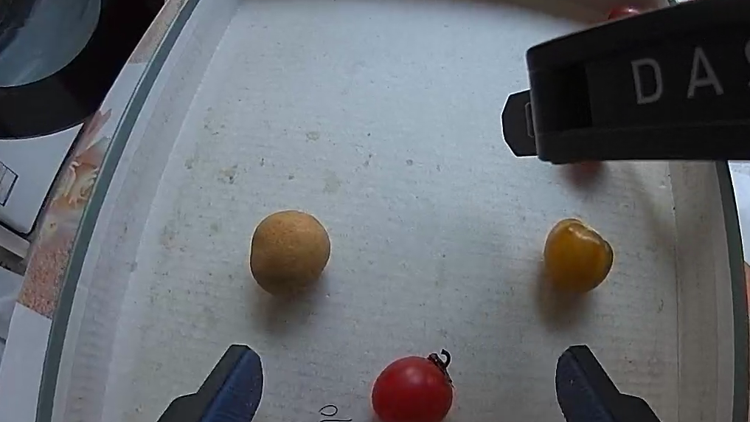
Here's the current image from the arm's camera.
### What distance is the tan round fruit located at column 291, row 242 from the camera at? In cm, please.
I'd say 12.5 cm.

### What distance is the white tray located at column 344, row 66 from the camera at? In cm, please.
I'd say 17.7 cm.

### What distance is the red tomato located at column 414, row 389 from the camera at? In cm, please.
I'd say 11.5 cm.

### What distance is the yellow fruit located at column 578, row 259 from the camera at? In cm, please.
I'd say 13.1 cm.

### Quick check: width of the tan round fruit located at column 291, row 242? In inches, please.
I'd say 0.9 in.

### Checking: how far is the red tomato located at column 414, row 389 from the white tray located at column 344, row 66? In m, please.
The distance is about 0.129 m.

